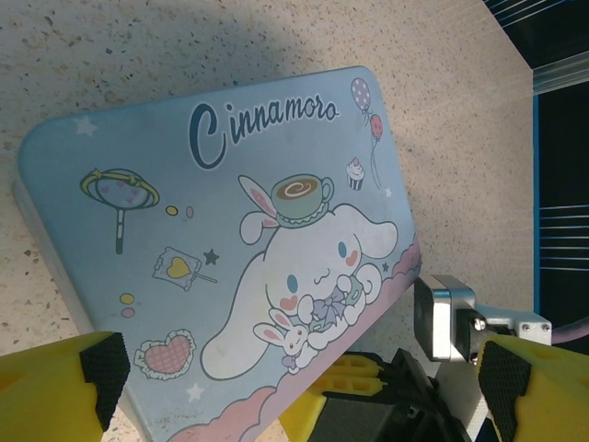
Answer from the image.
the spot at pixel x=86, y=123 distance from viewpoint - 0.104 m.
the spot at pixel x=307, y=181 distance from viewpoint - 0.160 m.
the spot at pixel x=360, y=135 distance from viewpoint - 0.186 m.
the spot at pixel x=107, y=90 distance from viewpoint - 0.177 m.
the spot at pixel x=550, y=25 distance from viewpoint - 0.578 m.
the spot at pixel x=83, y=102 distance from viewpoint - 0.170 m.
